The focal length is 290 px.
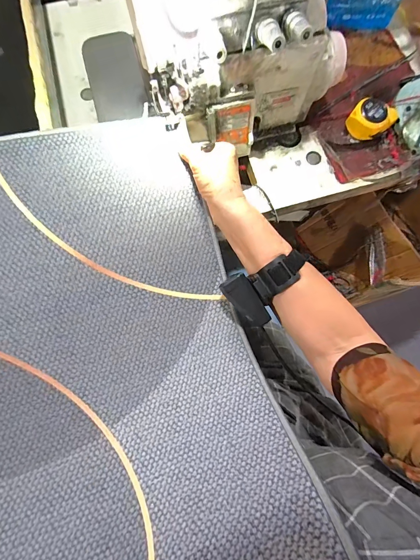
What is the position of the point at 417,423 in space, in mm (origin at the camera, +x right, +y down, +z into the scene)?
(163, 112, 230)

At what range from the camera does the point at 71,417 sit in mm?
337

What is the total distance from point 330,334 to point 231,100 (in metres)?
0.333

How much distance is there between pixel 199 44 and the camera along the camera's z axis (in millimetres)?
335

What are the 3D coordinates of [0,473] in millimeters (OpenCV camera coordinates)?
(-223, 206, 314)

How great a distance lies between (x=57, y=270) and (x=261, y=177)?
350mm

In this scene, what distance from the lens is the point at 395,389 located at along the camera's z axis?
0.848 feet

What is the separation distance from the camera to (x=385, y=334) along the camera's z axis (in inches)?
46.05

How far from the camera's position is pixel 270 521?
0.774 ft

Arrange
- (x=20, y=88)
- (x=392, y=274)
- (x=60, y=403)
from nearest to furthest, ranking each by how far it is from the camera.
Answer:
(x=60, y=403)
(x=20, y=88)
(x=392, y=274)

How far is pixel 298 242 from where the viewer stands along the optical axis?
763mm

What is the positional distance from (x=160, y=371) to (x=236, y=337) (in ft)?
0.351

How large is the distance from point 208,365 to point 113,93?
0.399m

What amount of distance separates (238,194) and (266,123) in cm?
22.4

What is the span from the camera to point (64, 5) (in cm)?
57.4

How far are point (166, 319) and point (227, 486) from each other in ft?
0.619

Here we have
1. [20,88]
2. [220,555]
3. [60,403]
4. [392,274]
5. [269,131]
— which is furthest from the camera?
[392,274]

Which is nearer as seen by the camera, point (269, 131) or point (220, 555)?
point (220, 555)

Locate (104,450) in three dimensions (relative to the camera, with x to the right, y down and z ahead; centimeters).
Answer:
(-11.8, 19.1, 33.0)

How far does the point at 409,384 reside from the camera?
26.1 centimetres

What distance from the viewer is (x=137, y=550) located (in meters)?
0.272

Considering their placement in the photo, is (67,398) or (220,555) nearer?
(220,555)

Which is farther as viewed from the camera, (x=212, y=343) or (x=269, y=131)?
(x=269, y=131)
